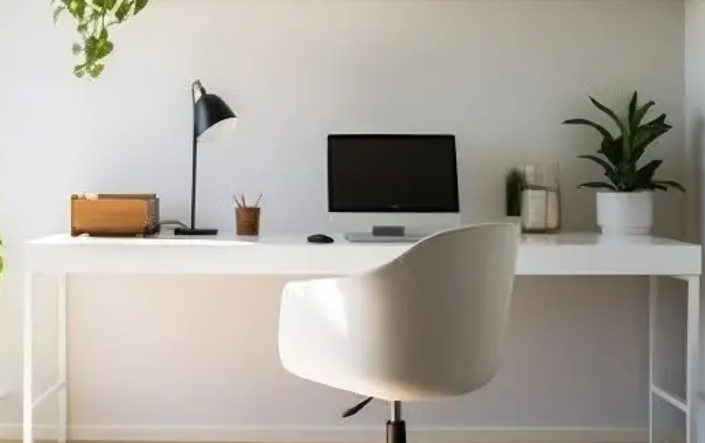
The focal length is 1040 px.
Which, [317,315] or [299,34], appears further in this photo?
[299,34]

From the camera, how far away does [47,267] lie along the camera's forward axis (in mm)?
3209

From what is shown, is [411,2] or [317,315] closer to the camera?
[317,315]

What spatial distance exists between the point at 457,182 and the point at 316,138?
56 centimetres

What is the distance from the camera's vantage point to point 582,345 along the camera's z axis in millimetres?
3914

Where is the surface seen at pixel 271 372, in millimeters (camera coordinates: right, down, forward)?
(-300, 554, 3816)

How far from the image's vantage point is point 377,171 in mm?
3546

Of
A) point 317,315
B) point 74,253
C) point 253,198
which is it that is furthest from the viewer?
point 253,198

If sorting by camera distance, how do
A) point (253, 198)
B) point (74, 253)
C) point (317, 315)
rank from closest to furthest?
point (317, 315) → point (74, 253) → point (253, 198)

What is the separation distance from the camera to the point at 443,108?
383cm

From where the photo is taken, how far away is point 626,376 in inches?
154

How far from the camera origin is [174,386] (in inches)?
149

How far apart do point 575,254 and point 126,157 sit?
1.62 metres

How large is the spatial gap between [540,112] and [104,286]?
171cm

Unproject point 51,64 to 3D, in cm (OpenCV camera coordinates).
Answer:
(-110, -57, 372)

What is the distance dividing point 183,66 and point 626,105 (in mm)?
1613

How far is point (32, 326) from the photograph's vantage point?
3503 mm

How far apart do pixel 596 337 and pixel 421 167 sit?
957mm

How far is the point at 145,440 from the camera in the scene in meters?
3.76

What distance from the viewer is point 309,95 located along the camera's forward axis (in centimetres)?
379

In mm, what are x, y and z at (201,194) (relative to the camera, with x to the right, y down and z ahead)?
(-554, -97, 3776)

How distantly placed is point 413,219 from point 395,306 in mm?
954
